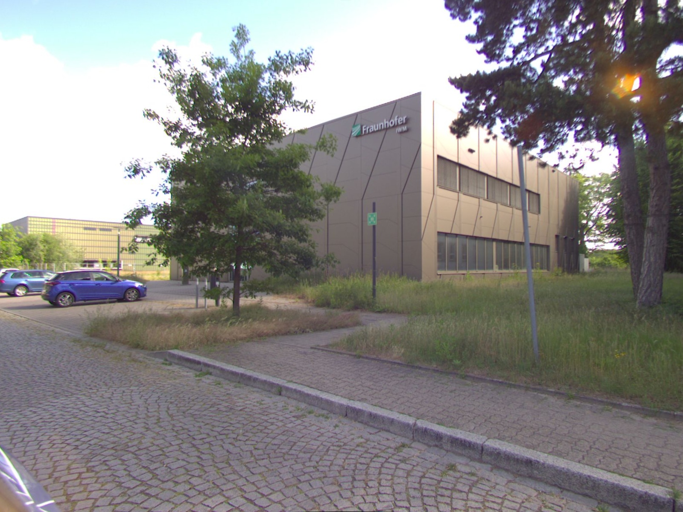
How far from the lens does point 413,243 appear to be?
2168cm

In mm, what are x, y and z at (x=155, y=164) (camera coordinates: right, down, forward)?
(-4567, -2176, 10525)

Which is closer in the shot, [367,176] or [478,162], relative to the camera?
[367,176]

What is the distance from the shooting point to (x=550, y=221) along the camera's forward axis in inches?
1428

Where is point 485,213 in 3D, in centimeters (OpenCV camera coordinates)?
(918, -261, 2702)

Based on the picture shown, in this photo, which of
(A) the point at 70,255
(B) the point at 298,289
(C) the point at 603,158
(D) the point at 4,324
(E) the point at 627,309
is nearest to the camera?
(C) the point at 603,158

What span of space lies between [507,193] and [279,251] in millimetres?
23727

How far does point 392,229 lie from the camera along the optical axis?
74.1ft

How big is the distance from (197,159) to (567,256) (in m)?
39.8

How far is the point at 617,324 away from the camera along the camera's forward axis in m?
7.57

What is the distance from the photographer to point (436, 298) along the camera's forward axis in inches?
552

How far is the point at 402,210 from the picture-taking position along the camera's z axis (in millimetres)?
22139

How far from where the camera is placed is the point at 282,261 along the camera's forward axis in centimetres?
1102

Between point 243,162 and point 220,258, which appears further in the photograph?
point 220,258

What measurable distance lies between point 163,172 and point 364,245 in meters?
15.4

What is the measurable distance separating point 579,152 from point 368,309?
775 cm

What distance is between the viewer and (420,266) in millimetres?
21334

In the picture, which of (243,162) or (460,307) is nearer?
(243,162)

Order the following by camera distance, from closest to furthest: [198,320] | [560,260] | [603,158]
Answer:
[603,158] → [198,320] → [560,260]

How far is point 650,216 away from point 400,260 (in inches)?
492

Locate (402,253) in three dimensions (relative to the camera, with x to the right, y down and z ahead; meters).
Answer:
(3.19, -0.14, 22.07)

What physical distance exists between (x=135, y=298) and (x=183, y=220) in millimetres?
11345

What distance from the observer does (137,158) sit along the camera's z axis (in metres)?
9.35
